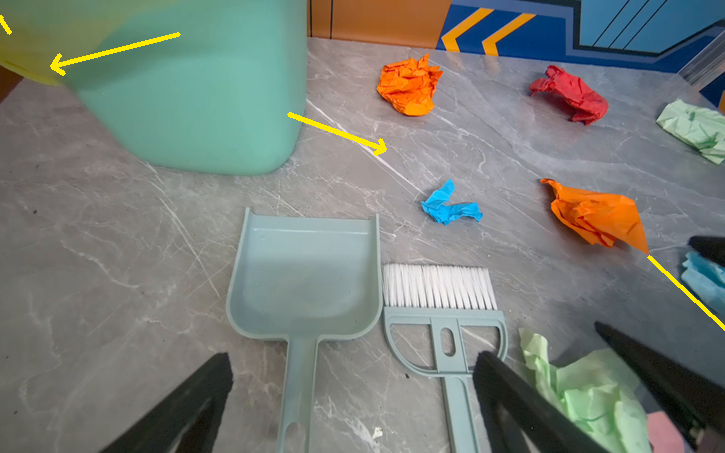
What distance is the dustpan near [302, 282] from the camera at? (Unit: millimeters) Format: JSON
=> {"value_mm": 228}
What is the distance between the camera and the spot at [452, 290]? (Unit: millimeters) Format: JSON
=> {"value_mm": 240}
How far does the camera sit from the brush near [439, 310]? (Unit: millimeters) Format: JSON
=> {"value_mm": 227}
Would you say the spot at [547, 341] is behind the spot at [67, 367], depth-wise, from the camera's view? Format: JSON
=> {"value": true}
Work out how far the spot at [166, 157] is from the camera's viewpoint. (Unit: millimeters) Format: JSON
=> {"value_mm": 247}
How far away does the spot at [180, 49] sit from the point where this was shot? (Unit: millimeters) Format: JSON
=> {"value_mm": 155}
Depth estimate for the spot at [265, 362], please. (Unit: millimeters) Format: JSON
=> {"value_mm": 196}
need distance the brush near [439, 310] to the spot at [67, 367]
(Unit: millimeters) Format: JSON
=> {"value_mm": 284}
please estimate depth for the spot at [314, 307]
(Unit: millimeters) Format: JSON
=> {"value_mm": 219}
